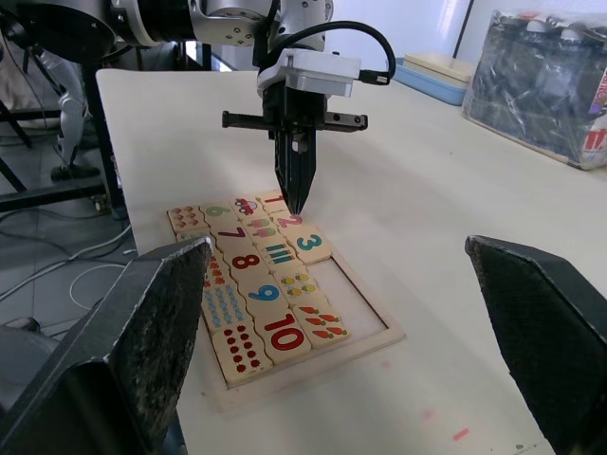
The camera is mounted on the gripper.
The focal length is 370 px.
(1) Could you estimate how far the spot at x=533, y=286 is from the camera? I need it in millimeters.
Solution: 74 mm.
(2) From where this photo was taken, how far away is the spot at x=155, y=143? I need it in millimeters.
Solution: 445 mm, roughly.
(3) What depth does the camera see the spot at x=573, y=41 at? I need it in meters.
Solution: Its depth is about 0.495 m.
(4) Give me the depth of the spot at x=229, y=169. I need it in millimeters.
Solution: The camera is 412 mm from the spot at x=229, y=169.
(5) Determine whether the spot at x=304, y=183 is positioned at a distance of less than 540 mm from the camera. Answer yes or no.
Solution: Yes
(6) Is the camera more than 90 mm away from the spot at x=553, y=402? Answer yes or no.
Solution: No
